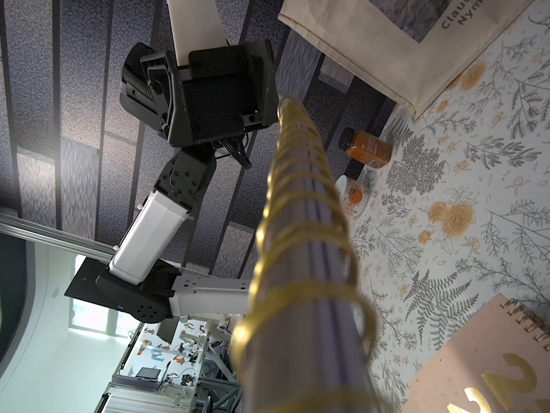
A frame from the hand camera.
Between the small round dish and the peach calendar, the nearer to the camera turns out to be the peach calendar.
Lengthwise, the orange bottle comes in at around 5 inches.
